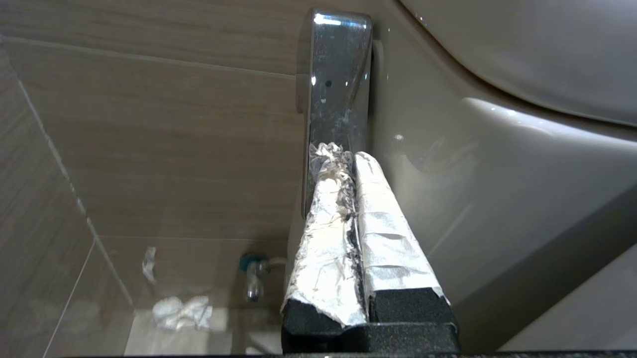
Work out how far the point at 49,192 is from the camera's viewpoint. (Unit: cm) 39.3 centimeters, roughly.
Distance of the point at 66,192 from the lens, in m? Somewhere near 0.427 meters.
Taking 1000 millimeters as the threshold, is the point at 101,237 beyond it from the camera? No
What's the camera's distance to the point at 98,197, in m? Looks like 0.459 meters.
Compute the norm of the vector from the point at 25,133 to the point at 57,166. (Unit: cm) Straight line: 6.5 centimeters.
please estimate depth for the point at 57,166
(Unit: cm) 40.1 centimeters, roughly.
